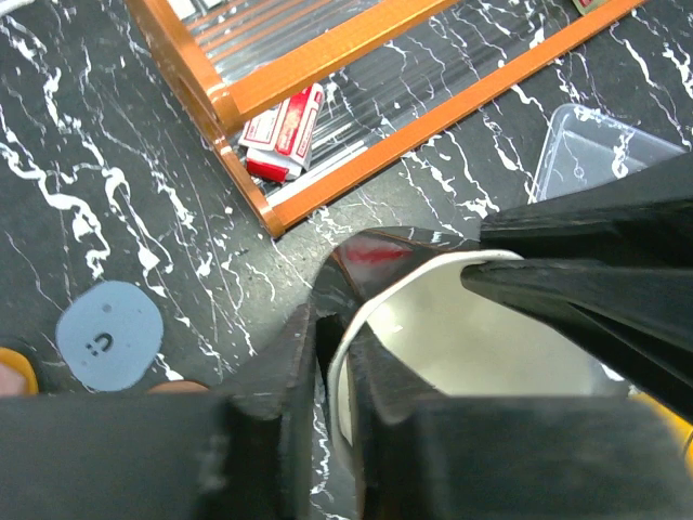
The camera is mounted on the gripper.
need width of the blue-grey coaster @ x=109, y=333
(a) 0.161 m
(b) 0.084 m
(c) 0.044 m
(b) 0.084 m

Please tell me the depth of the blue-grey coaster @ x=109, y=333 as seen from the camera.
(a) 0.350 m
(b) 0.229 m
(a) 0.350 m

